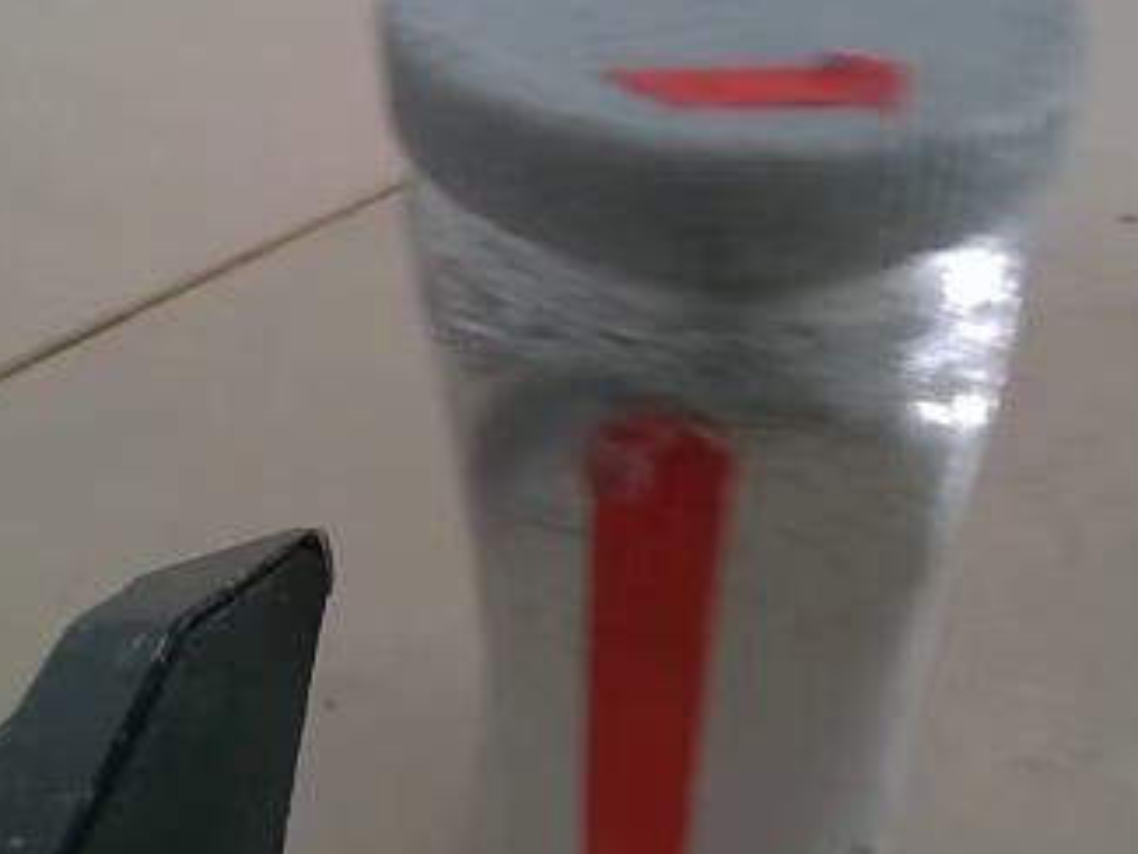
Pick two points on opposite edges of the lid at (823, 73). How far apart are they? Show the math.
True span: about 4.6 cm
Edge pixels: (390, 73), (1076, 73)
Apparent span = 1076 - 390 = 686 px
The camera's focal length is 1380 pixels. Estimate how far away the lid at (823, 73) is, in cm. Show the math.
Distance from the camera = focal length * true span / apparent span = 1380 * 4.6 / 686 = 9.3 cm
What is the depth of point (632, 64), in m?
0.087
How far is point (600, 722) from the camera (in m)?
0.116
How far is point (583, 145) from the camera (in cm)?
8.3
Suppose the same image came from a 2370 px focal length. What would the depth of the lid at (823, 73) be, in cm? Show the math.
Distance from the camera = focal length * true span / apparent span = 2370 * 4.6 / 686 = 15.9 cm
